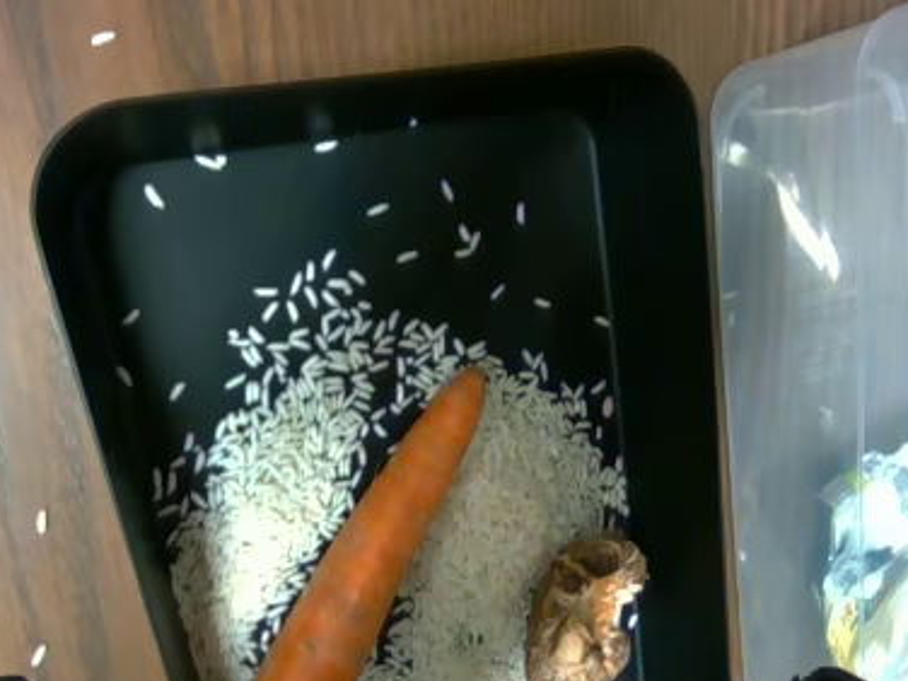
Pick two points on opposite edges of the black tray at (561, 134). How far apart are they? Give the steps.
True span: about 19.1 cm
Edge pixels: (118, 509), (717, 447)
Span in pixels = sqrt((717 - 118)^2 + (509 - 447)^2) = 602 px
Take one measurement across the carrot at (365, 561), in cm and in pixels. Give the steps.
True span: about 2.3 cm
Edge pixels: (332, 544), (398, 579)
Span in pixels = sqrt((398 - 332)^2 + (579 - 544)^2) = 75 px
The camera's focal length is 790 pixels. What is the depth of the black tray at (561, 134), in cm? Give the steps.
Depth = focal length * true span / span in pixels = 790 * 19.1 / 602 = 25.1 cm
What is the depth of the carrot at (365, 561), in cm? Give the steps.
Depth = focal length * true span / span in pixels = 790 * 2.3 / 75 = 24.2 cm
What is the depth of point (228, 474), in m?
0.23
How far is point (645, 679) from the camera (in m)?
0.32
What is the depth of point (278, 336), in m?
0.23
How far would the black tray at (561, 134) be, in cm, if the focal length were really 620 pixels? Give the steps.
Depth = focal length * true span / span in pixels = 620 * 19.1 / 602 = 19.7 cm
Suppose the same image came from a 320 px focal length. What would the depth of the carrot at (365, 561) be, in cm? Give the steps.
Depth = focal length * true span / span in pixels = 320 * 2.3 / 75 = 9.8 cm
